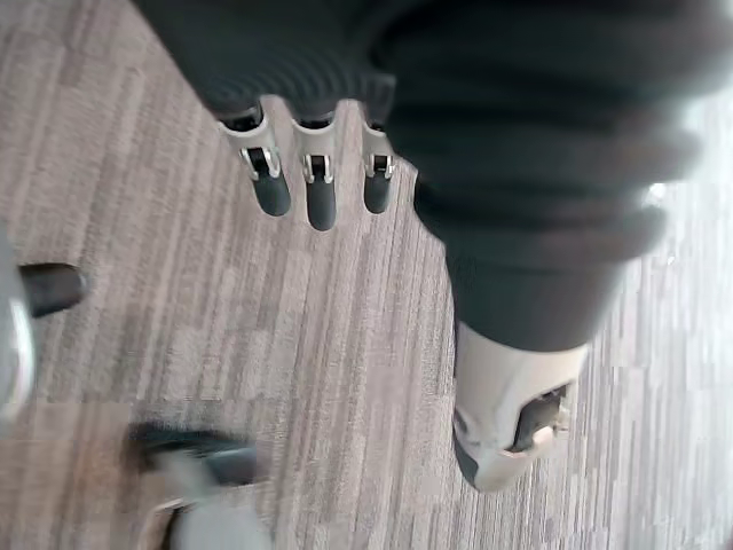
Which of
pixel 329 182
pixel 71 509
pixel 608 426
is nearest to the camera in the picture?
pixel 329 182

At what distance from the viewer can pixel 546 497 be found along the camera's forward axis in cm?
99.7

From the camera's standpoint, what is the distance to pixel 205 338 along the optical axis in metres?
0.57

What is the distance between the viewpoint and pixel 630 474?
1.25m

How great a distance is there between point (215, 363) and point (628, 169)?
0.61 m

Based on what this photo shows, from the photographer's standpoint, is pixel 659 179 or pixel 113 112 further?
pixel 113 112

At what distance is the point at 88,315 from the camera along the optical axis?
494 millimetres

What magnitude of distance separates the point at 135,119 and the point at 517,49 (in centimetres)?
64.1

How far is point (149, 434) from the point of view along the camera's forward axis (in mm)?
520

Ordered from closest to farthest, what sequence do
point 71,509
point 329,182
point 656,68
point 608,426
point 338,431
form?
point 656,68, point 329,182, point 71,509, point 338,431, point 608,426

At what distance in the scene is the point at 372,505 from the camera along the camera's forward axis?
2.333 feet

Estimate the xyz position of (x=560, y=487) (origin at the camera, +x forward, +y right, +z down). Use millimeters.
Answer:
(1030, 543, 598)

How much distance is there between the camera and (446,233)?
0.07 metres

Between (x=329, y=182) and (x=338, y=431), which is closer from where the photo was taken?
(x=329, y=182)

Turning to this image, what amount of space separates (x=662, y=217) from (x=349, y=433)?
0.70 m

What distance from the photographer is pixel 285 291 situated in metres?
0.63

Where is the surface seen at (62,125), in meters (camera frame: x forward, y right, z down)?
(0.479, -0.433, -0.220)

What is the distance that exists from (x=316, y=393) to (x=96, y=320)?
36.2 centimetres

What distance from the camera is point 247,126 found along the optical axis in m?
0.11

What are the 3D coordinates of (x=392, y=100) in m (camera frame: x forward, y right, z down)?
(0.064, 0.003, -0.034)

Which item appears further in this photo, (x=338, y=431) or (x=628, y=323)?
(x=628, y=323)

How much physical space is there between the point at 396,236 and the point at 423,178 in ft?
2.24

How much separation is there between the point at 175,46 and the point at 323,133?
0.08m
